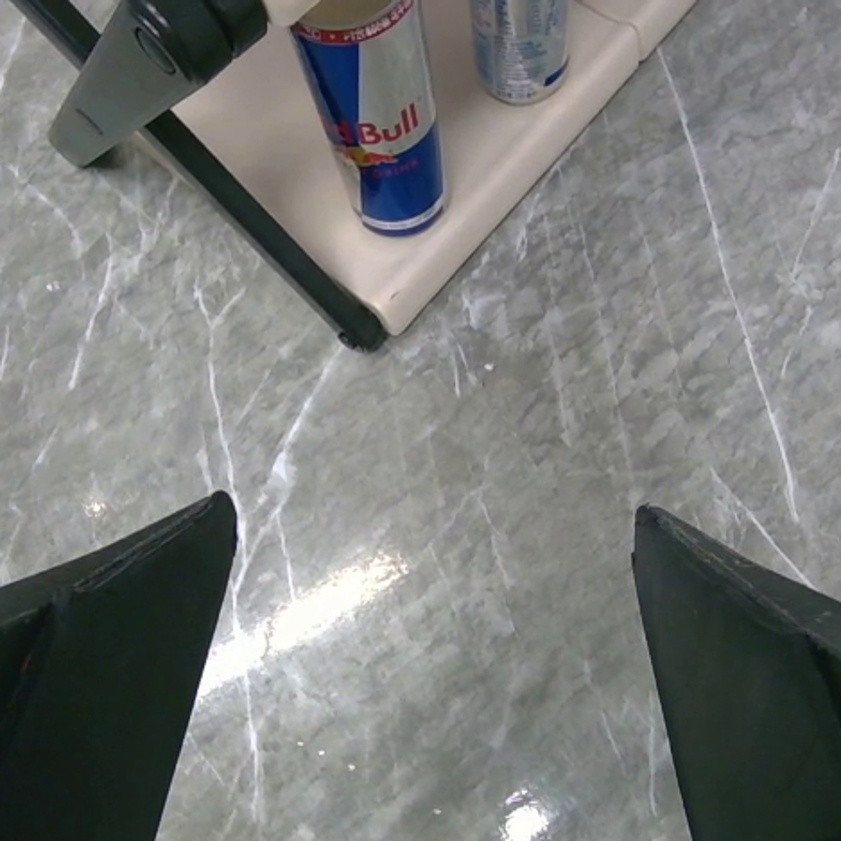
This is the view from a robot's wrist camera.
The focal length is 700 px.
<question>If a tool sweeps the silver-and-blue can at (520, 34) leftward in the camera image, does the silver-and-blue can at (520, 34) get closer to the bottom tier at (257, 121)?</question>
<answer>Yes.</answer>
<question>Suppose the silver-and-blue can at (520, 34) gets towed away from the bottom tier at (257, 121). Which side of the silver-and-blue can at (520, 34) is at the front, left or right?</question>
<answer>Right.</answer>
